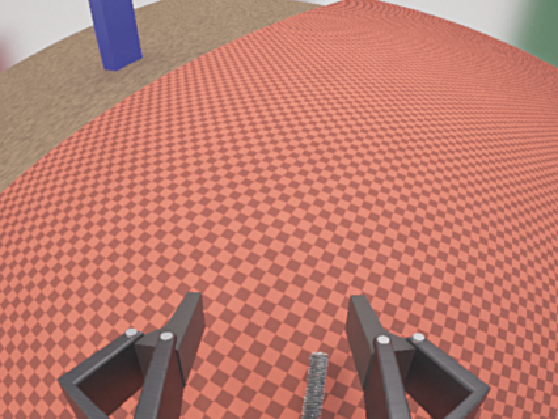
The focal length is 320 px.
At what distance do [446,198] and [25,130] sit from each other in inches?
92.51

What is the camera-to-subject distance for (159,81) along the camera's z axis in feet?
1.220

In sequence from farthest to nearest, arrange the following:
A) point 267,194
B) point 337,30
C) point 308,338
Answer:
point 337,30 > point 267,194 > point 308,338

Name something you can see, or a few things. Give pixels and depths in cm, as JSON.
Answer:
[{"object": "bolt", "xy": [312, 406], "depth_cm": 12.7}]

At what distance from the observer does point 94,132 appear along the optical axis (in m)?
0.293

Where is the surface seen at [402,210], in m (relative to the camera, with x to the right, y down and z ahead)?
(0.094, 0.000, 0.229)

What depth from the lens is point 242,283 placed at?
0.184 m

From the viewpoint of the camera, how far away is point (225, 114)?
31.2 cm

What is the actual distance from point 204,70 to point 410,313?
378 millimetres

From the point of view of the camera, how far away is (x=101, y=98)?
1.820 meters

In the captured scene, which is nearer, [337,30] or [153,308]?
[153,308]

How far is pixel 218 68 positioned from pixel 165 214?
0.860ft

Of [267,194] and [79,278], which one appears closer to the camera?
[79,278]

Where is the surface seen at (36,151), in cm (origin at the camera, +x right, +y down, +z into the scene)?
(-139.8, -35.1, 144.3)

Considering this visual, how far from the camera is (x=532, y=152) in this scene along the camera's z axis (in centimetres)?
30.6

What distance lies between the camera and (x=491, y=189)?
0.828 feet

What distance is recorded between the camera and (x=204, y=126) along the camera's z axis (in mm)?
296

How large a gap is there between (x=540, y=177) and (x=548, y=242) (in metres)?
0.106
